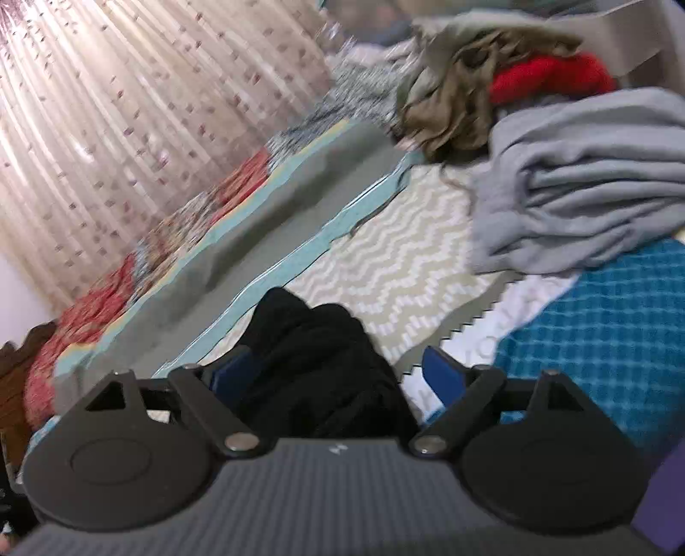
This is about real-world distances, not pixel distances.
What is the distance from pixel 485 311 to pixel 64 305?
1.95m

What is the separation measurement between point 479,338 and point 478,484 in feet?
0.58

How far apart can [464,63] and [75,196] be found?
5.374ft

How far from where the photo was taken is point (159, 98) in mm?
1065

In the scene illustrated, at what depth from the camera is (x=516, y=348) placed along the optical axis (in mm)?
174

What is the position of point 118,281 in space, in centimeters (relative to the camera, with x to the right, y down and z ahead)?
(-89.6, 1.4, 108.6)

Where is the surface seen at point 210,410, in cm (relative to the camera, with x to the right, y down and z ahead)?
(-3.0, 3.2, 6.8)

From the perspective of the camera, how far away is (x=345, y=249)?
0.43 m

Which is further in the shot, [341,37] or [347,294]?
[341,37]

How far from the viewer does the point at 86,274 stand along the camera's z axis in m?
1.28

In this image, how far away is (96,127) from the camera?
1021 millimetres

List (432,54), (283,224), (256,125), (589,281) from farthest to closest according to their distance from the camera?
(256,125) → (283,224) → (432,54) → (589,281)

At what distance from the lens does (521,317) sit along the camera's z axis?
190 mm

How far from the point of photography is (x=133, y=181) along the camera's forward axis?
3.851 feet

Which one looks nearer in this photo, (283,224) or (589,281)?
(589,281)

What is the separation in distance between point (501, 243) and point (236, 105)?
132.0 cm

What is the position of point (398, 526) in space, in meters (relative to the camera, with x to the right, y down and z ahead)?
(0.009, 0.037, 0.036)

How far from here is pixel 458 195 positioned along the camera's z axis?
34.6 centimetres

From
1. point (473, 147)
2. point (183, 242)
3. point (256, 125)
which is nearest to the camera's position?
point (473, 147)

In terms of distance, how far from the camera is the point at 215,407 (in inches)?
2.74

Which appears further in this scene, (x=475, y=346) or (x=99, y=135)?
(x=99, y=135)

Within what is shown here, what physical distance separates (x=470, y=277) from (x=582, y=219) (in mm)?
107

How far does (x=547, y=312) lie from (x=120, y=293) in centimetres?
130.6
